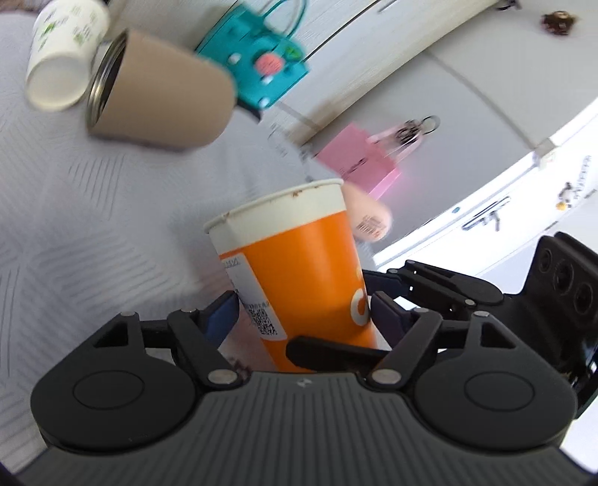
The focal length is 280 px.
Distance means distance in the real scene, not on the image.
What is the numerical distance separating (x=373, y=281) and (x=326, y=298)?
83 mm

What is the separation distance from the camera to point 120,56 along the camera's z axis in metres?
0.133

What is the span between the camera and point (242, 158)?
0.907 ft

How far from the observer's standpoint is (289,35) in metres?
0.727

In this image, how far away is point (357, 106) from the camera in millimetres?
1136

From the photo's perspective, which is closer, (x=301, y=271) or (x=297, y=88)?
(x=301, y=271)

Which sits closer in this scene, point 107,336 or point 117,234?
point 107,336

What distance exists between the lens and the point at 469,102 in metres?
0.792

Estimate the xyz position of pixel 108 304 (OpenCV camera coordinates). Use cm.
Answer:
(-9.7, 3.7, 11.1)

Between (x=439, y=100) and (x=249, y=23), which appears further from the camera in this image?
(x=439, y=100)

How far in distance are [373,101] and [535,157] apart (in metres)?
0.706

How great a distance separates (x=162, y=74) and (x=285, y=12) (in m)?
0.796

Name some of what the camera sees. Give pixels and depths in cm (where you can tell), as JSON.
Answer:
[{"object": "table", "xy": [75, 209], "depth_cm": 11.7}, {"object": "white paper cup", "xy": [63, 67]}, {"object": "orange paper cup", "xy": [299, 276], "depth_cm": 12.1}, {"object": "tan tumbler", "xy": [157, 104], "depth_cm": 14.2}]

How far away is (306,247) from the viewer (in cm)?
12.1

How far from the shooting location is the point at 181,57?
0.145 metres

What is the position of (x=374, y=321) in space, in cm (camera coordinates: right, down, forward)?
(3.7, 4.6, 13.3)

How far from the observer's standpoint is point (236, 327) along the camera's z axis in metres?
0.166

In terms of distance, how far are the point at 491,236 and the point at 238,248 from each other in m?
1.225
